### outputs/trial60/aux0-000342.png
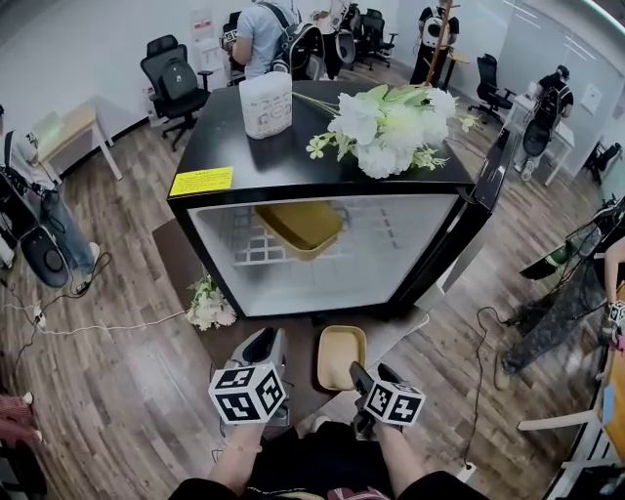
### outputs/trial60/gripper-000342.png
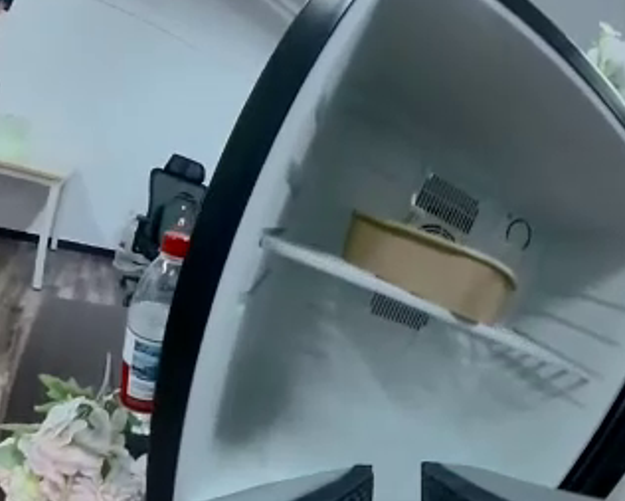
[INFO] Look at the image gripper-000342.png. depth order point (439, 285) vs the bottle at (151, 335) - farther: The bottle at (151, 335)
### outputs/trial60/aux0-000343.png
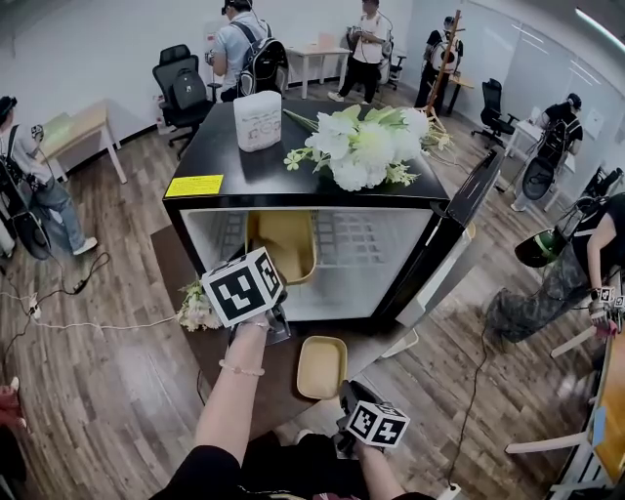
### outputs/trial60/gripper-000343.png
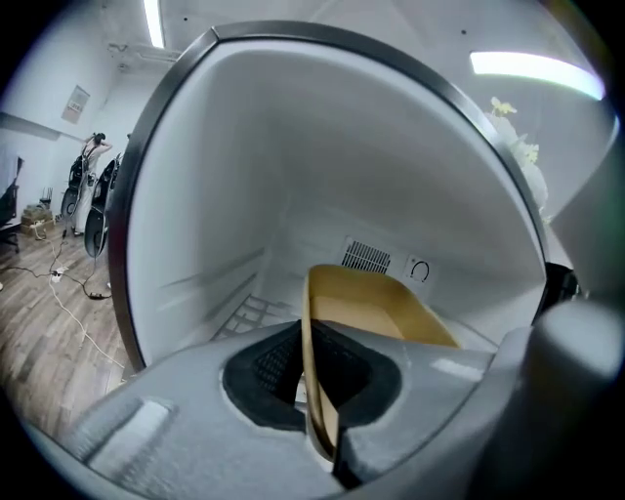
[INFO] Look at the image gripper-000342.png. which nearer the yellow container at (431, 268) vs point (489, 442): The yellow container at (431, 268)
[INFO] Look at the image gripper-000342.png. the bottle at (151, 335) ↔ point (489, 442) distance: 0.444 m
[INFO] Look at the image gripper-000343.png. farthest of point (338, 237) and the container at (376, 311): Point (338, 237)
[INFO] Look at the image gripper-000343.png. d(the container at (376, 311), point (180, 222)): 0.196 m
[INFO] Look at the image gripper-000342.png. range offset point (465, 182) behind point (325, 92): 0.198 m
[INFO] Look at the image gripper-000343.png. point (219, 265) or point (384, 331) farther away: Point (384, 331)
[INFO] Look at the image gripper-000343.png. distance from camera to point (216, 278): 0.106 m
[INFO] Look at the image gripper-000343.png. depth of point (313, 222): 0.245 m
